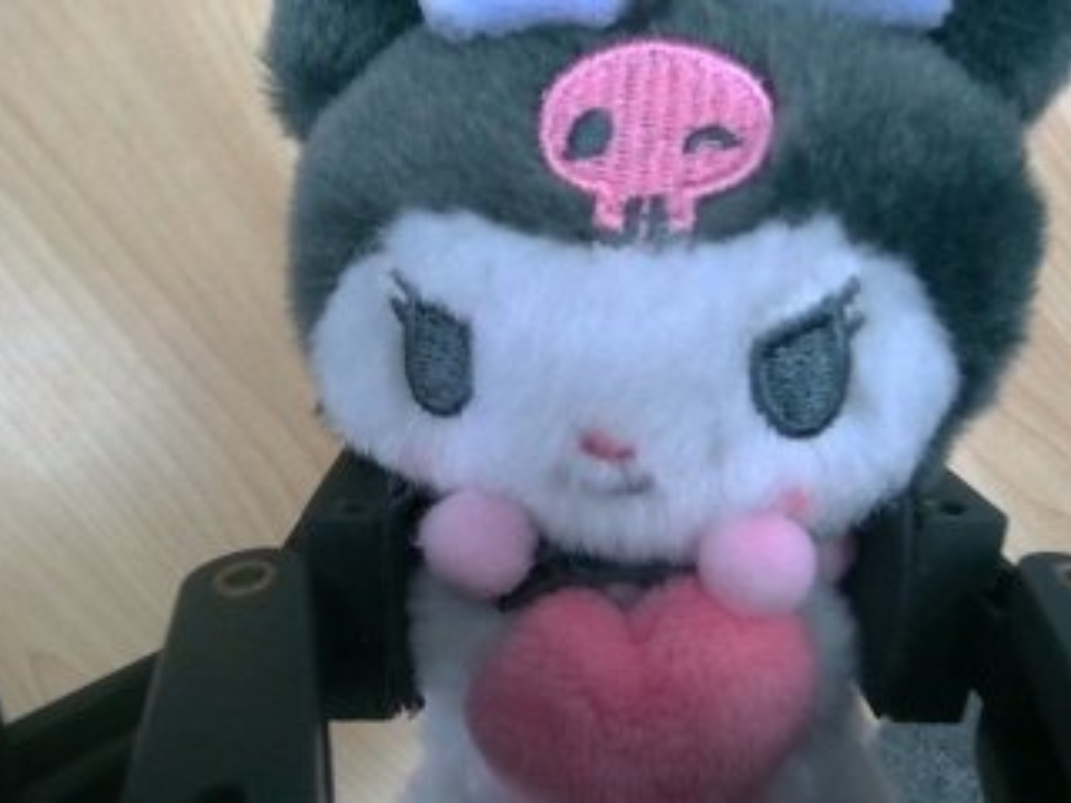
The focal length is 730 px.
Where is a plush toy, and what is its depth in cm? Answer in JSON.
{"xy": [667, 212], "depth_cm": 6.3}
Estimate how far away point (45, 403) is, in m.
0.276
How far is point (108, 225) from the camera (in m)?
0.274
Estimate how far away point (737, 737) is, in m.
0.064
